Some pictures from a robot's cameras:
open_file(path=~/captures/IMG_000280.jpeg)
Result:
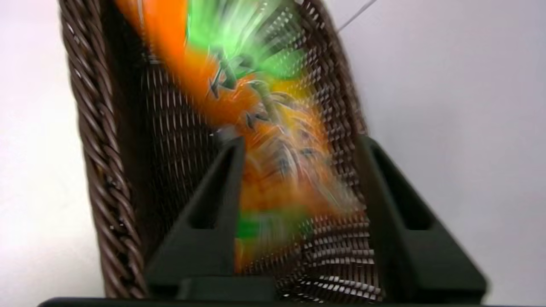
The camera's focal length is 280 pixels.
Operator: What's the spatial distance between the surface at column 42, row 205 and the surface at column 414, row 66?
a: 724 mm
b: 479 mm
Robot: b: 479 mm
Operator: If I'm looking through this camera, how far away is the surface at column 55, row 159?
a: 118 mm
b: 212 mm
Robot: b: 212 mm
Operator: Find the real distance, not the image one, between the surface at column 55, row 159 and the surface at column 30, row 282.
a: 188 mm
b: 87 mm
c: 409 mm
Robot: b: 87 mm
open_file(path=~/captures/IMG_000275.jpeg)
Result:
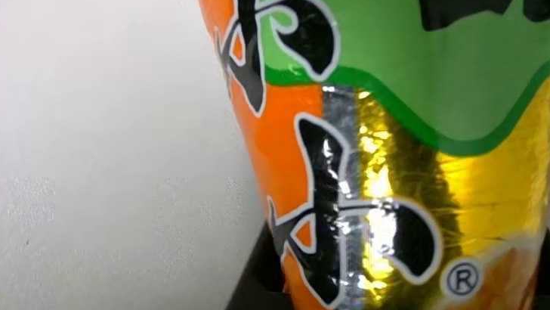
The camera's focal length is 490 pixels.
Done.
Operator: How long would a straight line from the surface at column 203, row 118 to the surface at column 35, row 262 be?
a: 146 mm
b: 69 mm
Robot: b: 69 mm
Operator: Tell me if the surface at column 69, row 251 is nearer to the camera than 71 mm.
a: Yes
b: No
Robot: b: No
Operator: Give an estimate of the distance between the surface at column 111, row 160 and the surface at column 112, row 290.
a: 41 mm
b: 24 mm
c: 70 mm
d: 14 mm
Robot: a: 41 mm
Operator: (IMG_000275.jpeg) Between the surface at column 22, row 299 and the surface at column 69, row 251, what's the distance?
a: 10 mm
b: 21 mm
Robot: b: 21 mm
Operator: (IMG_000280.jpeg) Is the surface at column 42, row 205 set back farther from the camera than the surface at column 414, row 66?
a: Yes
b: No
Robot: b: No
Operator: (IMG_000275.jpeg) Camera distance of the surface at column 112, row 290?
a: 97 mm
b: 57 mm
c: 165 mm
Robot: c: 165 mm
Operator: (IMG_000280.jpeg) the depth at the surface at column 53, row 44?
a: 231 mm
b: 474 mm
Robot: a: 231 mm
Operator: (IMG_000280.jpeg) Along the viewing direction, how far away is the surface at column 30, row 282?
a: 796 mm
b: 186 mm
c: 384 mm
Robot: b: 186 mm
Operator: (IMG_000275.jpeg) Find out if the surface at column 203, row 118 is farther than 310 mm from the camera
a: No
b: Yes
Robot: a: No
